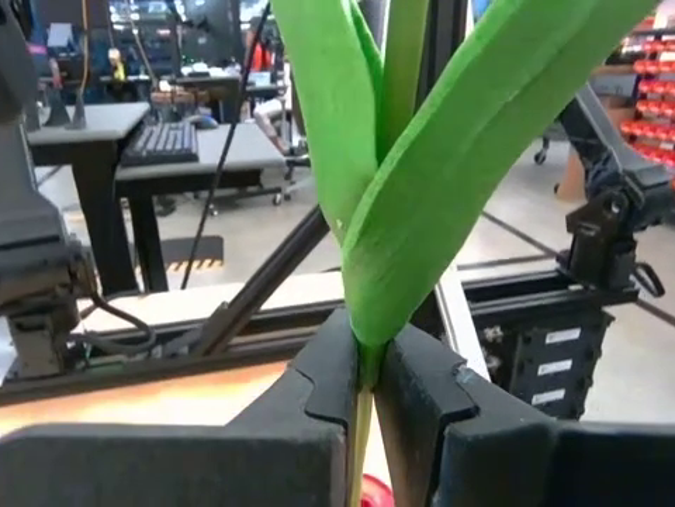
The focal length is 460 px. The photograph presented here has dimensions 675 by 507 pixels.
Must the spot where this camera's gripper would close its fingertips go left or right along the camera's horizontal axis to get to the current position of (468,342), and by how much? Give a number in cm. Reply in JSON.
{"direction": "right", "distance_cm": 11.3}

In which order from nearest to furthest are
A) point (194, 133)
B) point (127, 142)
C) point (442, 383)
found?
1. point (442, 383)
2. point (127, 142)
3. point (194, 133)

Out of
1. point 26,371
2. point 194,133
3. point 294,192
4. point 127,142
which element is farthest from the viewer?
point 294,192

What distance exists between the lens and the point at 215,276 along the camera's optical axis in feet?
8.173

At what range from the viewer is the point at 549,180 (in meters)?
4.274

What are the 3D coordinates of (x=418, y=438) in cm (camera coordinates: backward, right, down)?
(-6.9, 1.2, 2.8)

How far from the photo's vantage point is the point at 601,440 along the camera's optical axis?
35 mm

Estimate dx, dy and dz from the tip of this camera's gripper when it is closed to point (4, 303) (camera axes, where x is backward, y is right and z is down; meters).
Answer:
(-0.248, -0.277, 0.020)

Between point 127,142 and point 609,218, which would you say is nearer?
point 609,218

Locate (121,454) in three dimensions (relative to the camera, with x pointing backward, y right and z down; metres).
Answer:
(-0.034, -0.016, 0.015)

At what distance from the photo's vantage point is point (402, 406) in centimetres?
7.7

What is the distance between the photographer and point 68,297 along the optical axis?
0.383 m

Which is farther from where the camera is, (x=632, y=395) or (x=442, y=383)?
(x=632, y=395)

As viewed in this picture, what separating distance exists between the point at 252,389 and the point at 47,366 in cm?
18.2

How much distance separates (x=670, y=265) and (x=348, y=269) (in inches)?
125.57

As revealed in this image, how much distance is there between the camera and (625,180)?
1.623ft

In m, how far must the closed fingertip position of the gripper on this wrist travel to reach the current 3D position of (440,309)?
0.347

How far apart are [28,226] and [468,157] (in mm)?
393

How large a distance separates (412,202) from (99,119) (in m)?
1.127

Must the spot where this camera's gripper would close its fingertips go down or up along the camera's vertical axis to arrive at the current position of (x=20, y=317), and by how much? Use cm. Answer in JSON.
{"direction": "down", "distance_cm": 3.3}

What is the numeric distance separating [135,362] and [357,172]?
0.397 metres

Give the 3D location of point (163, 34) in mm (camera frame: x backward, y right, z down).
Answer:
(-3266, -1265, -1592)

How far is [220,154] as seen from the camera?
40.73 inches

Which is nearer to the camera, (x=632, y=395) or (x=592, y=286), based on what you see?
(x=592, y=286)

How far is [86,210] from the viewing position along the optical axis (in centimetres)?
91.9

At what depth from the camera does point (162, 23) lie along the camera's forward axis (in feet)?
10.609
